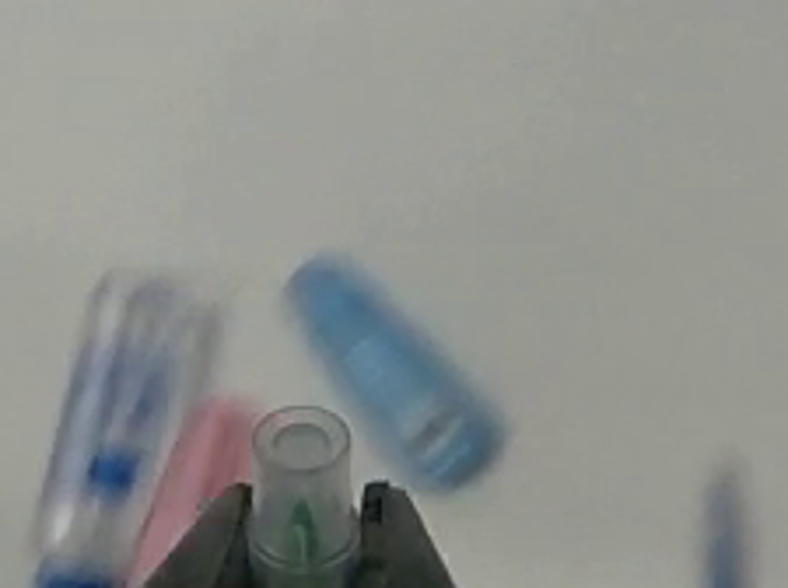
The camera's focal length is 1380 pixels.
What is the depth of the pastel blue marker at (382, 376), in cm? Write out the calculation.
Actual size ≈ 2.9 cm
Edges: (352, 401), (428, 340)
Apparent size = sqrt((428 - 352)^2 + (401 - 340)^2) = 97 px
Distance from the camera = focal length * actual size / apparent size = 1380 * 2.9 / 97 = 41.3 cm
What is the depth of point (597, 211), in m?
0.407
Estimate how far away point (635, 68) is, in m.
0.420
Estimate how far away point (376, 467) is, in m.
0.402
